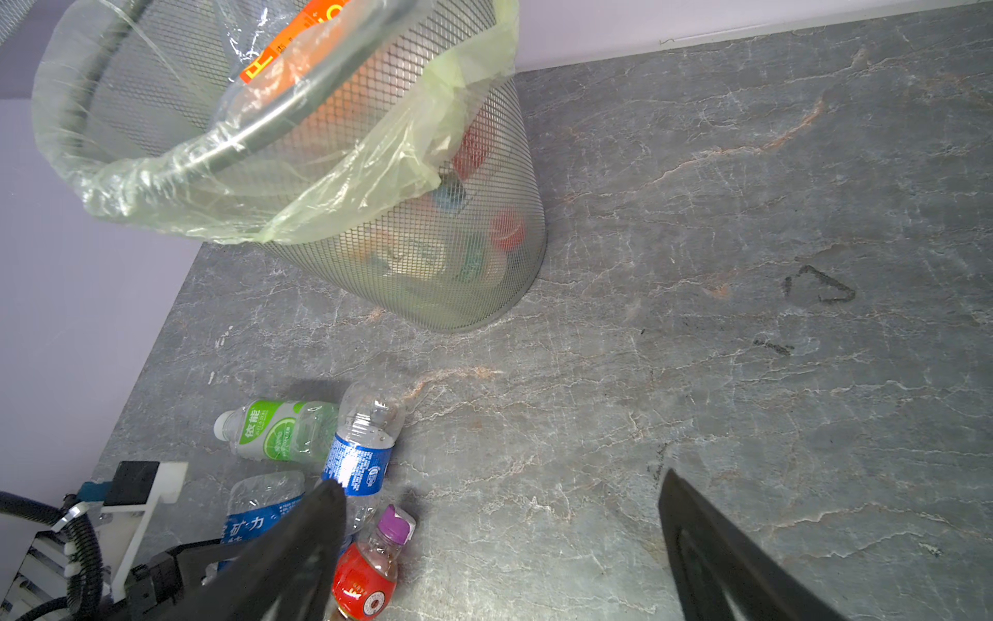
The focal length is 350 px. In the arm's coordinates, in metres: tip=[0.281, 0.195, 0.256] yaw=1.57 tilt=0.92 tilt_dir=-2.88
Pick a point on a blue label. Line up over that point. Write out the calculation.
Blue label: at (357, 457)
Where the gripper would land: (588, 473)
Error right in the picture ≈ -0.202 m
Error up in the picture ≈ 0.013 m
Picture right, in the arm's axes = (cos(yaw), sin(yaw)) = (cos(1.57), sin(1.57)) = (0.001, 1.000)
Picture up, in the arm's axes = (-sin(yaw), cos(yaw)) = (-1.000, 0.001)
Move = error right × picture right + error up × picture up = -0.202 × (0.001, 1.000) + 0.013 × (-1.000, 0.001) = (-0.013, -0.202) m
Goal = tip + move = (0.281, 0.195) + (-0.013, -0.202) = (0.268, -0.007) m
Distance to move = √((-0.013)² + (-0.202)²) = 0.202 m
Lined up before the move (within 0.02 m)? 0.202 ≥ 0.02, so no
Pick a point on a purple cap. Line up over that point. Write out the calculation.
Purple cap: at (394, 526)
Where the gripper would land: (588, 473)
Error right in the picture ≈ -0.172 m
Error up in the picture ≈ -0.041 m
Picture right, in the arm's axes = (cos(yaw), sin(yaw)) = (cos(1.57), sin(1.57)) = (0.001, 1.000)
Picture up, in the arm's axes = (-sin(yaw), cos(yaw)) = (-1.000, 0.001)
Move = error right × picture right + error up × picture up = -0.172 × (0.001, 1.000) + (-0.041) × (-1.000, 0.001) = (0.041, -0.172) m
Goal = tip + move = (0.281, 0.195) + (0.041, -0.172) = (0.322, 0.023) m
Distance to move = √(0.041² + (-0.172)²) = 0.177 m
Lined up before the move (within 0.02 m)? 0.177 ≥ 0.02, so no
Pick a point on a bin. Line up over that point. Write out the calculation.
Bin: at (430, 257)
Where the gripper would land: (588, 473)
Error right in the picture ≈ -0.086 m
Error up in the picture ≈ 0.138 m
Picture right, in the arm's axes = (cos(yaw), sin(yaw)) = (cos(1.57), sin(1.57)) = (0.001, 1.000)
Picture up, in the arm's axes = (-sin(yaw), cos(yaw)) = (-1.000, 0.001)
Move = error right × picture right + error up × picture up = -0.086 × (0.001, 1.000) + 0.138 × (-1.000, 0.001) = (-0.138, -0.086) m
Goal = tip + move = (0.281, 0.195) + (-0.138, -0.086) = (0.143, 0.109) m
Distance to move = √((-0.138)² + (-0.086)²) = 0.163 m
Lined up before the move (within 0.02 m)? 0.163 ≥ 0.02, so no
